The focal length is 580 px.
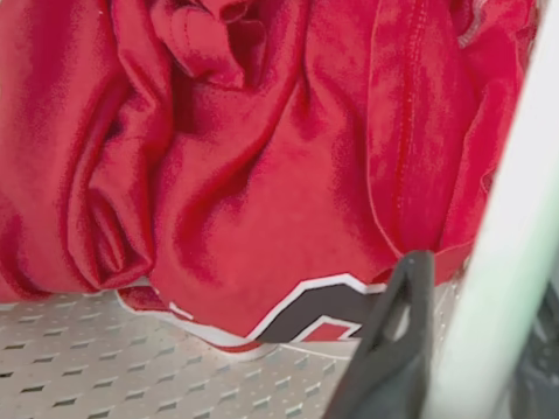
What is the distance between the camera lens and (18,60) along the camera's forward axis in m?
0.223

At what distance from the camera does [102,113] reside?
0.734 ft

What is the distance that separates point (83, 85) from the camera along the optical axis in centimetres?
22.3

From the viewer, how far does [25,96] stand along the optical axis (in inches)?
8.80

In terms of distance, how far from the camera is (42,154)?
22.0cm

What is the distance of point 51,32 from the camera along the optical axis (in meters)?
0.227

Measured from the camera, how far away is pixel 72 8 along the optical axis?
232 millimetres
